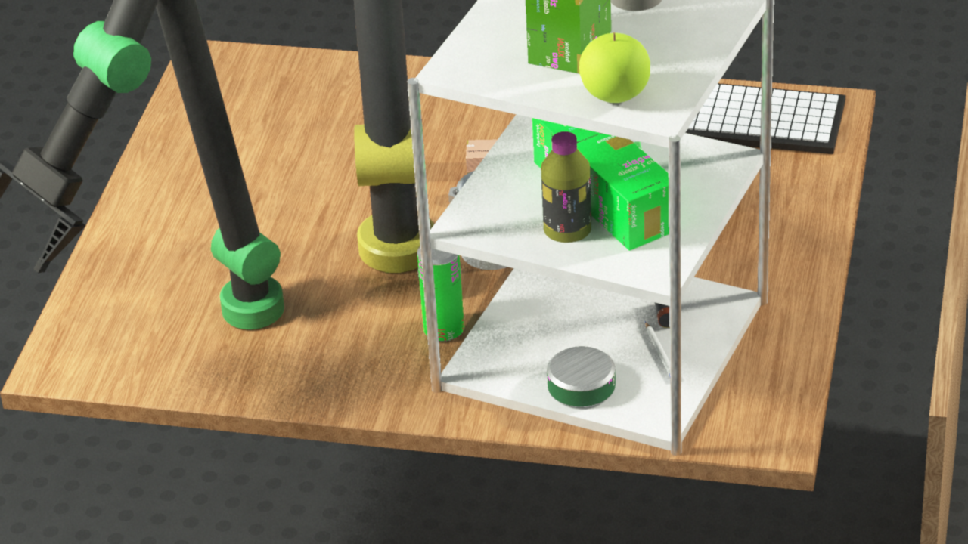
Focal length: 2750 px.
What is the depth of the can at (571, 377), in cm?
339.7
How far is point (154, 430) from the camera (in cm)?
443.9
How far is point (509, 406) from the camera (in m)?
3.430
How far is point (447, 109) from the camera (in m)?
3.946
